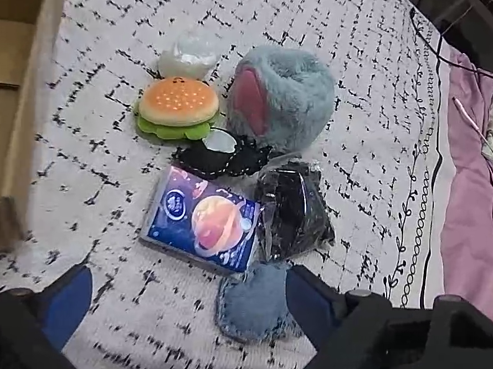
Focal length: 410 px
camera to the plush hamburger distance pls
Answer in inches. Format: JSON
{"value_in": 11.3}
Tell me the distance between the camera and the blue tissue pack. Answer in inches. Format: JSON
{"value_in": 10.2}
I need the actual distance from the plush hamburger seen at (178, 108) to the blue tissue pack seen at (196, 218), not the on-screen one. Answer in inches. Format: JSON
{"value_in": 3.2}
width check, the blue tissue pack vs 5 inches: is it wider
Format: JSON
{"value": false}
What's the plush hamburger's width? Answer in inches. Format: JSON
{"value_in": 2.3}
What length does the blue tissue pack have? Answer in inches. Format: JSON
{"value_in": 2.9}
